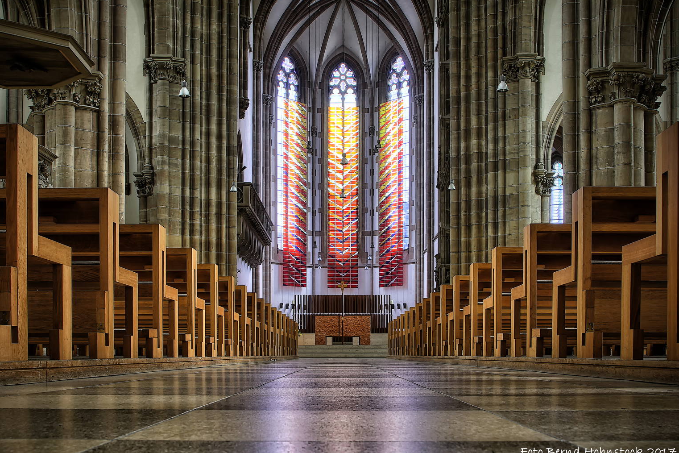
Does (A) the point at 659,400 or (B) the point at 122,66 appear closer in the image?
(A) the point at 659,400

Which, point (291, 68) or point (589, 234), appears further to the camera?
point (291, 68)

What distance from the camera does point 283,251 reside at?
30200 mm

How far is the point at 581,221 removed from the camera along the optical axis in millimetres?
4237

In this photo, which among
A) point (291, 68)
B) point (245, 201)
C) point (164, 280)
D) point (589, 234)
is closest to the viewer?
point (589, 234)

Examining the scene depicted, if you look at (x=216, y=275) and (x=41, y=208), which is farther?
(x=216, y=275)

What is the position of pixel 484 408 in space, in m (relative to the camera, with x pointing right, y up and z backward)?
(0.37, -0.46, -1.67)

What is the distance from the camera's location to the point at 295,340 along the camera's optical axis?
65.7 ft

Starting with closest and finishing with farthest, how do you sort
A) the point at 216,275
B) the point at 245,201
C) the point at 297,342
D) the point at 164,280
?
1. the point at 164,280
2. the point at 216,275
3. the point at 245,201
4. the point at 297,342

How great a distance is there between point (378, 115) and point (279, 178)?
5.97 m

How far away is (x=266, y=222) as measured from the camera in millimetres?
23177

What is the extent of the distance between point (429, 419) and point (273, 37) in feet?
92.6

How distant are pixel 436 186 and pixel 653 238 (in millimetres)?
19009

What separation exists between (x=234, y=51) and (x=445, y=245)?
8334 millimetres

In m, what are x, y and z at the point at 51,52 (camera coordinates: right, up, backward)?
(-1.66, 1.00, -3.79)

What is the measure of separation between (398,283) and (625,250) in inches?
1054

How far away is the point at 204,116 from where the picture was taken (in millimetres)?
14937

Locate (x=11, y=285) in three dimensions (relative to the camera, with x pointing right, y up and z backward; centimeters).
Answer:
(-145, -26, -290)

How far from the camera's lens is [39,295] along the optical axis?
4.13 meters

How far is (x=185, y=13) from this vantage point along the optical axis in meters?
14.4

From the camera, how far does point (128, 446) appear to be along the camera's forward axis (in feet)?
3.47

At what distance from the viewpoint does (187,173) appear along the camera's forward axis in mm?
13777

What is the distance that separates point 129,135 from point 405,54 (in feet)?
58.2
